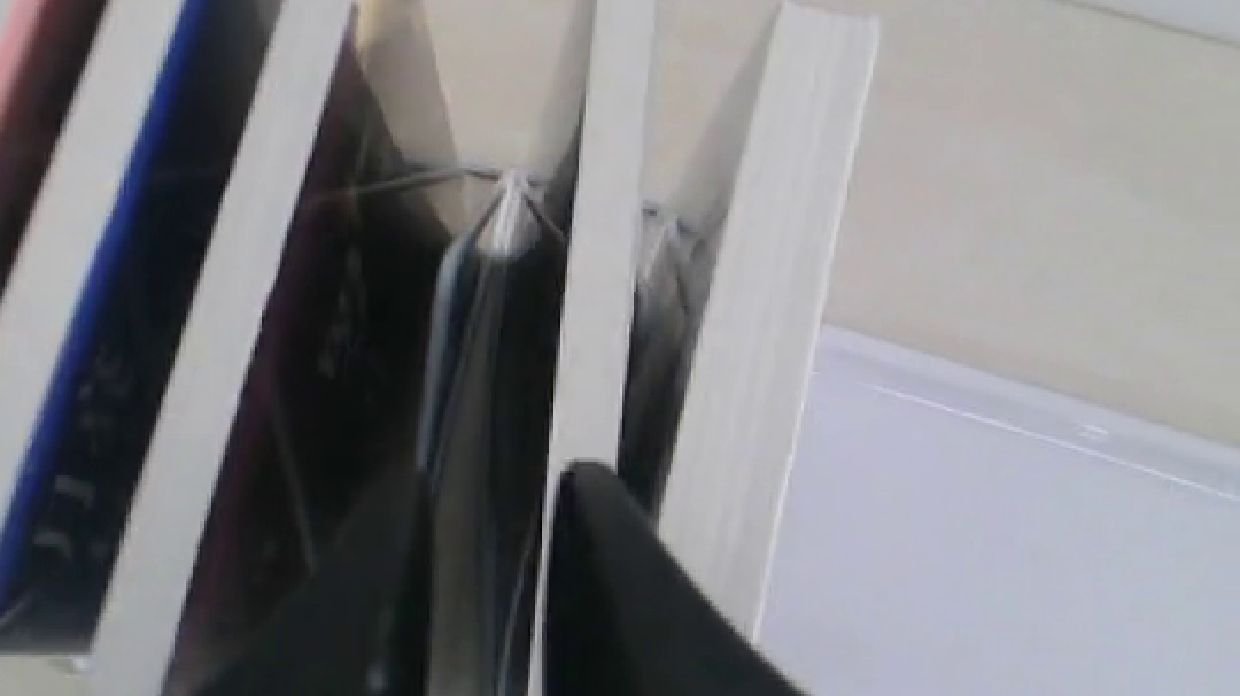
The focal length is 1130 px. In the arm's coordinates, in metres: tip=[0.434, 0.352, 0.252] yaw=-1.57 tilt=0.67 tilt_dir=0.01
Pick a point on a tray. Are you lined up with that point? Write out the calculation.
Tray: pixel (1011, 591)
Spot straight below the gripper: (485, 592)
Error right in the image: about 0.167 m
Error up in the image: about 0.003 m
Image right, in the arm's axes = (cos(yaw), sin(yaw)) = (cos(-1.57), sin(-1.57)) = (0.001, -1.000)
Image up, in the arm's axes = (-sin(yaw), cos(yaw)) = (1.000, 0.001)
Move = error right * image right + error up * image up = 0.167 * (0.001, -1.000) + 0.003 * (1.000, 0.001) = (0.003, -0.167) m
Target = tip + move = (0.434, 0.352) + (0.003, -0.167) = (0.437, 0.185) m
Length of the move = sqrt(0.003^2 + (-0.167)^2) = 0.167 m
Lined up (within 0.02 m)? 0.167 >= 0.02, so no
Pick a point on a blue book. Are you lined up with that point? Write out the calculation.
Blue book: pixel (141, 237)
Spot straight below the gripper: (485, 592)
Error right in the image: about -0.060 m
Error up in the image: about 0.053 m
Image right, in the arm's axes = (cos(yaw), sin(yaw)) = (cos(-1.57), sin(-1.57)) = (0.001, -1.000)
Image up, in the arm's axes = (-sin(yaw), cos(yaw)) = (1.000, 0.001)
Move = error right * image right + error up * image up = -0.060 * (0.001, -1.000) + 0.053 * (1.000, 0.001) = (0.053, 0.060) m
Target = tip + move = (0.434, 0.352) + (0.053, 0.060) = (0.487, 0.412) m
Length of the move = sqrt(0.053^2 + 0.060^2) = 0.080 m
Lined up (within 0.02 m)? 0.080 >= 0.02, so no
